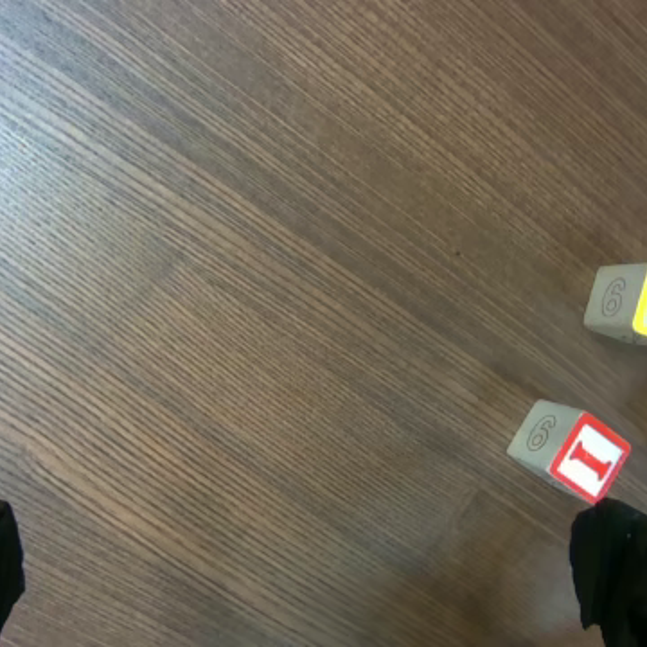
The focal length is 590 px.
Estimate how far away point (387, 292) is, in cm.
24.8
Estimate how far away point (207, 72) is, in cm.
22.9
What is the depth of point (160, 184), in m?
0.226
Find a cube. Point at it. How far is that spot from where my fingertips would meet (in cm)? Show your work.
Where the fingertips would meet: pixel (302, 531), depth ≈ 9.5 cm
Cube: pixel (570, 450), depth ≈ 23.5 cm
Forward = object depth - fingertip depth = 23.5 - 9.5 = 14.0 cm
Right of the fingertips ≈ 10.7 cm
Down from the fingertips ≈ 1.7 cm
Distance = sqrt(forward^2 + right^2 + down^2) = sqrt(14.0^2 + 10.7^2 + 1.7^2) = 17.7 cm
